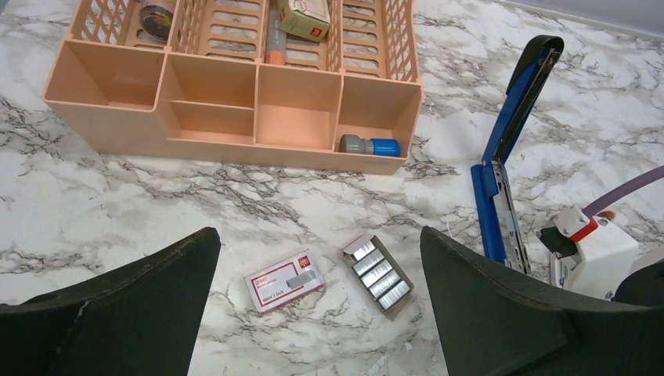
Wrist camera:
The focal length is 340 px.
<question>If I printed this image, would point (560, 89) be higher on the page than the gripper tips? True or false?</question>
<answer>True.</answer>
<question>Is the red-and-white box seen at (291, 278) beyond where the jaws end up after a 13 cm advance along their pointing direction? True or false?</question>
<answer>False.</answer>
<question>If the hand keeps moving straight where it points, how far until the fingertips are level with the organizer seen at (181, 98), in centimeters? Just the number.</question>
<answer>21.5</answer>
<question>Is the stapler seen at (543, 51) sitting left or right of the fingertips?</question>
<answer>right</answer>
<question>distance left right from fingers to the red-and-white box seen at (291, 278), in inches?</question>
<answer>left by 1.3</answer>
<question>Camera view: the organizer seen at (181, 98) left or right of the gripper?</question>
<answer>left</answer>
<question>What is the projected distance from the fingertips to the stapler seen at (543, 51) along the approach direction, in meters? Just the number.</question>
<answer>0.228</answer>
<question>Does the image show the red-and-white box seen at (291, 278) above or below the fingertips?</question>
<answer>Below.</answer>
